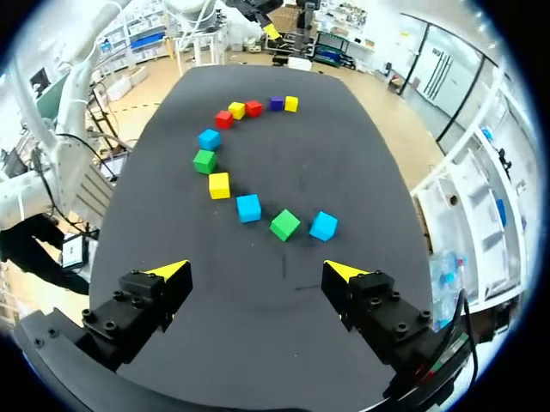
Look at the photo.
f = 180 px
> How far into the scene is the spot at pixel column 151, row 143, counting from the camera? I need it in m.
0.352 m
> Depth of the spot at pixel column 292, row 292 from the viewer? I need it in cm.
23.2 cm
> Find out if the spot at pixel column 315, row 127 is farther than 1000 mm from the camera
No
